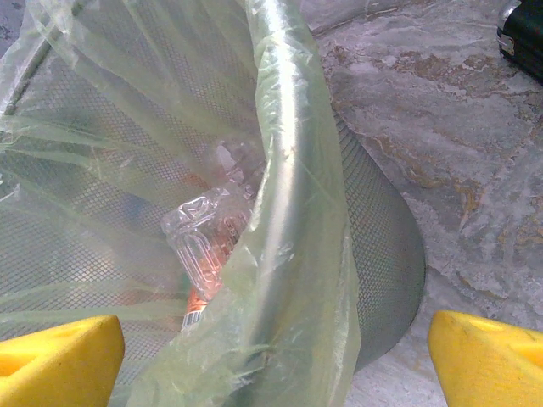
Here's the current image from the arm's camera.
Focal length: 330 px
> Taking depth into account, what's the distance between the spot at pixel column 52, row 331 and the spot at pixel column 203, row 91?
~202 mm.
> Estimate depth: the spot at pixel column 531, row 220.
~272 mm.
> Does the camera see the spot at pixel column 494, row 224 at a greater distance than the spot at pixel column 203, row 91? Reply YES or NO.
YES.
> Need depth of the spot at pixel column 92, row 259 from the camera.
~270 mm.
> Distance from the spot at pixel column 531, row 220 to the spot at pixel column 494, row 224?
~26 mm.
